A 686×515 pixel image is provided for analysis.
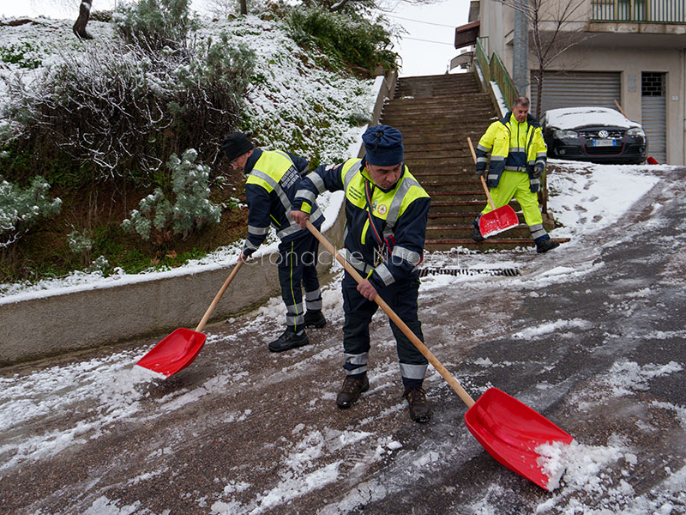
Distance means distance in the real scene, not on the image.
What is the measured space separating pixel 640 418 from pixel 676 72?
17019mm

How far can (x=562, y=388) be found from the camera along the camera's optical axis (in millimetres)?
2947

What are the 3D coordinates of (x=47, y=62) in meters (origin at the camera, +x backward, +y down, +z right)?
(-6.97, -2.93, -4.43)

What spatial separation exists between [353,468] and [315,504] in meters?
0.29

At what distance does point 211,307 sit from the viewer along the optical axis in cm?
377

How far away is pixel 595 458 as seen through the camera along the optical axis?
7.44ft

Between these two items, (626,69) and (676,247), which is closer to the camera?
(676,247)

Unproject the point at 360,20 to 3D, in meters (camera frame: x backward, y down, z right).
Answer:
(-13.87, -7.01, 0.52)

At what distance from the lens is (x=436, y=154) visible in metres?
9.00

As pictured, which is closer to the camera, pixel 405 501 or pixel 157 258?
pixel 405 501

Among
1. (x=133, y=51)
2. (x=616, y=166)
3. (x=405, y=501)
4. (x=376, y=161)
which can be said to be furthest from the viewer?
(x=616, y=166)

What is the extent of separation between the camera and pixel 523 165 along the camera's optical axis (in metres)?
6.17

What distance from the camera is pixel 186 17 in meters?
7.51

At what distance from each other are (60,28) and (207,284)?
7.94m

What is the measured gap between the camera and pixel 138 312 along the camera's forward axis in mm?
4432

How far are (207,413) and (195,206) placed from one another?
2671mm

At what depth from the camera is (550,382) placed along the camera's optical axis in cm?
303

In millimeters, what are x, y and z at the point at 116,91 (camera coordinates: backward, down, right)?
(-5689, -2030, -2774)

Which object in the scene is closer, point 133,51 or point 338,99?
point 133,51

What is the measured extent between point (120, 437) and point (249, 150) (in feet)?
7.64

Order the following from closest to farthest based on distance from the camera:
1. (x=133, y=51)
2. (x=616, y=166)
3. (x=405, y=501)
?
(x=405, y=501) < (x=133, y=51) < (x=616, y=166)

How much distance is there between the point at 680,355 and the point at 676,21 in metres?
16.1

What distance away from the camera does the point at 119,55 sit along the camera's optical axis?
19.9 feet
